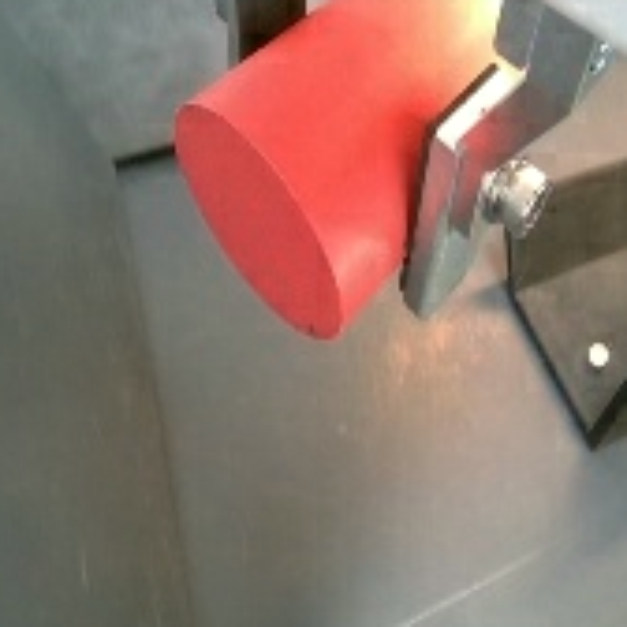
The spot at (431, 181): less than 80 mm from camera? nope
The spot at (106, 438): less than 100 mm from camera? nope
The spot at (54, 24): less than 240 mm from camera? nope
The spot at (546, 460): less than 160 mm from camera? nope
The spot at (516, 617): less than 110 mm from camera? nope
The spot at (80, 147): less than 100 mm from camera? nope
